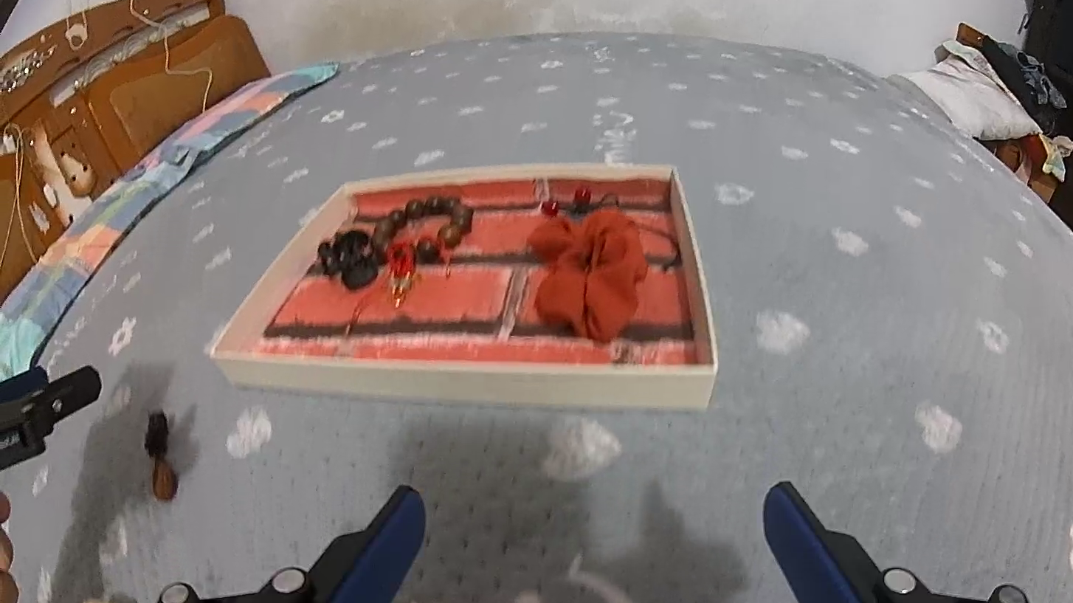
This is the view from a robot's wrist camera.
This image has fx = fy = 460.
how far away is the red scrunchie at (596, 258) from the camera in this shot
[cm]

27.3

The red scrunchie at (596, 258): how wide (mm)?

64

